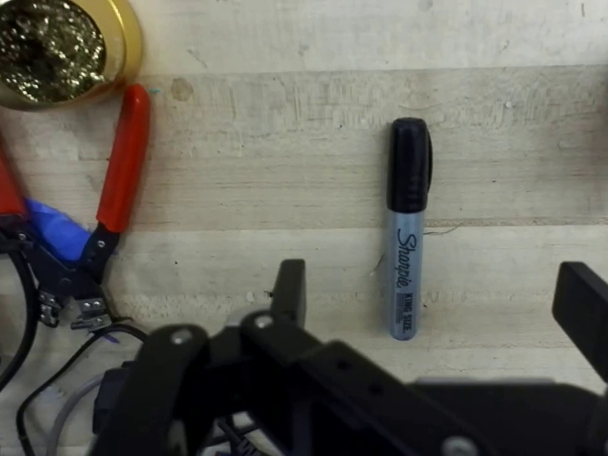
**What's the distance to pixel (358,137) from the camera position? Give it in cm. Roughly is fine. Don't use digits.**
Twenty-six centimetres

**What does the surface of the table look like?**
It is pale wood with visible grain and some scuffs and stains.

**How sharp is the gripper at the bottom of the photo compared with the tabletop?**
It is blurrier

**Estimate the true distance between the black marker located at (406,254) and the gold tip cleaner located at (121,38). Give it in cm. Roughly is fine. Don't use digits.**
Eighteen centimetres

**Camera-to-black marker located at (406,254) range? Give it in cm. Roughly is fine. Don't use digits.**
Twenty-seven centimetres

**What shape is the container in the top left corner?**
Round

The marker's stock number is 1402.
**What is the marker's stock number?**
1402

**Can you see whether pixel (405,265) or the gold tip cleaner located at (121,38) is farther from the camera?**
Pixel (405,265)

